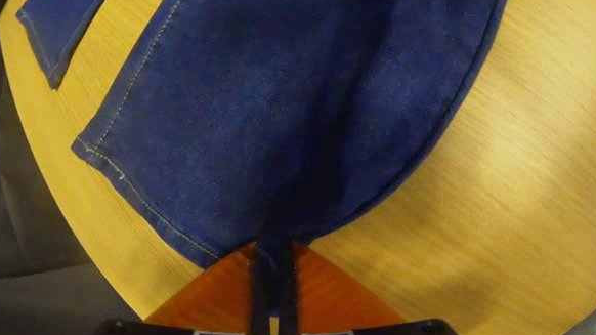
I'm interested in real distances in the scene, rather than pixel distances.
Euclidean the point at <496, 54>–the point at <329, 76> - 8 cm
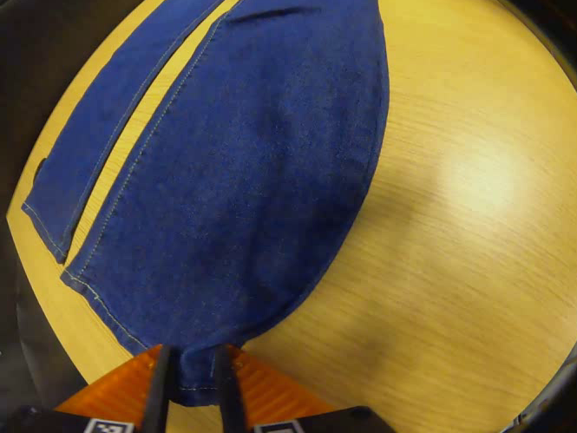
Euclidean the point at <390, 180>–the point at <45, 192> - 42 cm
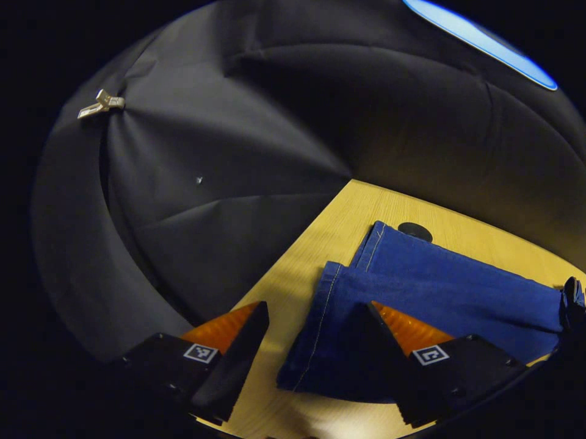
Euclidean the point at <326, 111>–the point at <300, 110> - 5 cm
